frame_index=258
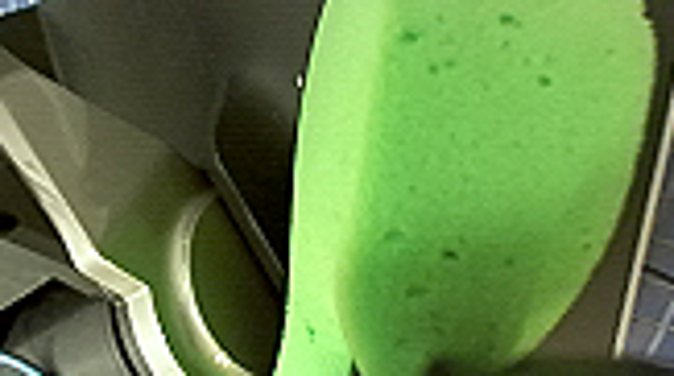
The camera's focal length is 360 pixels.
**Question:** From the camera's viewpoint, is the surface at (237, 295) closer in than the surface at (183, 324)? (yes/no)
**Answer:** no

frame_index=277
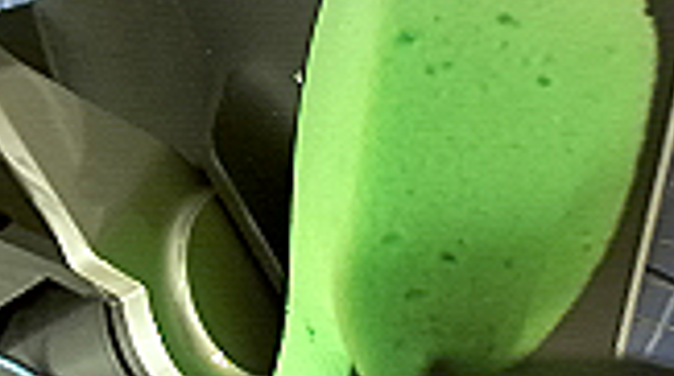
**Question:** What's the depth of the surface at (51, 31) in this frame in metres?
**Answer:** 0.332 m

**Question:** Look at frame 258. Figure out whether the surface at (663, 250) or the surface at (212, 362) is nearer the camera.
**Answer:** the surface at (212, 362)

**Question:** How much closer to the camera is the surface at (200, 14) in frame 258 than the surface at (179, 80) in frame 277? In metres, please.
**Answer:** 0.037 m

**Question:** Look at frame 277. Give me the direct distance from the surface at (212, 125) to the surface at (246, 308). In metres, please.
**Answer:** 0.092 m

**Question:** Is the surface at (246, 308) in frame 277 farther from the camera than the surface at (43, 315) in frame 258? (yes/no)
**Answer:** no

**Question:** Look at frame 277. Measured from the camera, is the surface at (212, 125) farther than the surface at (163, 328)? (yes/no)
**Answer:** yes

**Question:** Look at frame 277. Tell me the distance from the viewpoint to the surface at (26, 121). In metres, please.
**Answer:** 0.147 m

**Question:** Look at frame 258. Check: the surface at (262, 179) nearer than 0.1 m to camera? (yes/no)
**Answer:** no

